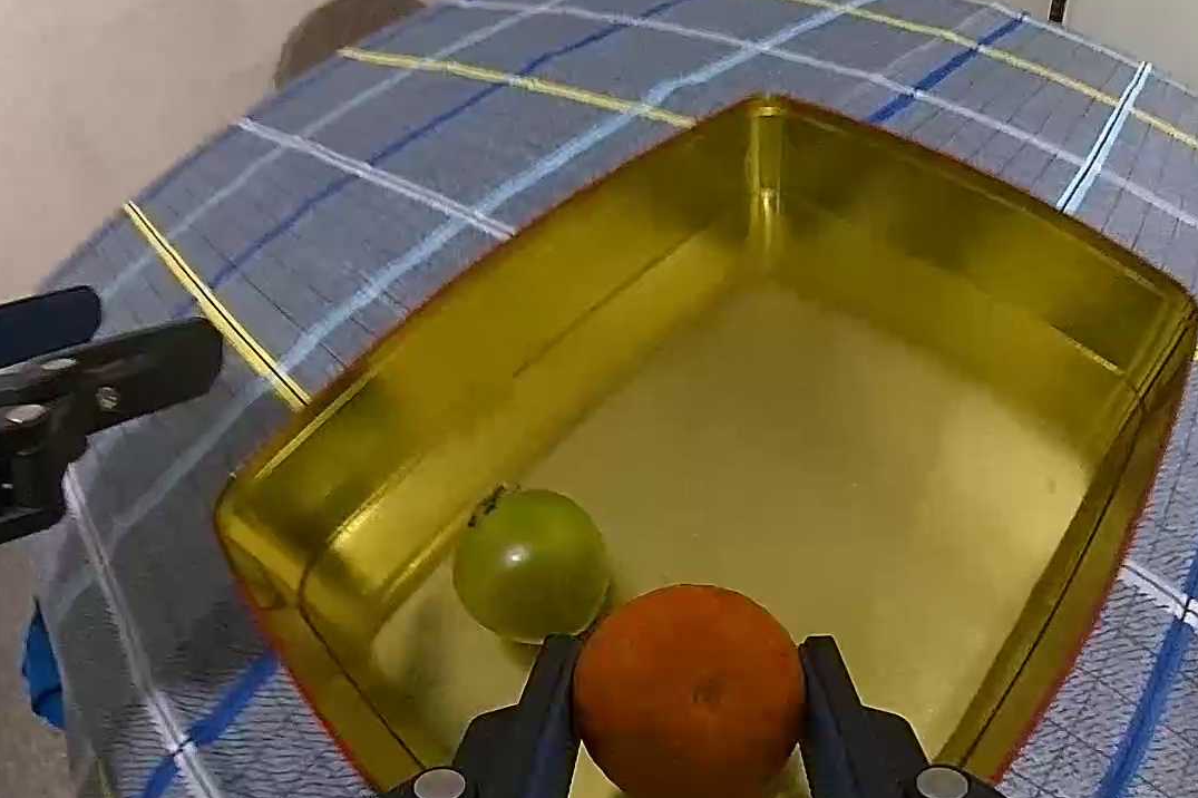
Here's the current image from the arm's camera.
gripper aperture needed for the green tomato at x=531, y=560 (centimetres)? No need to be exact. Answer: 4 centimetres
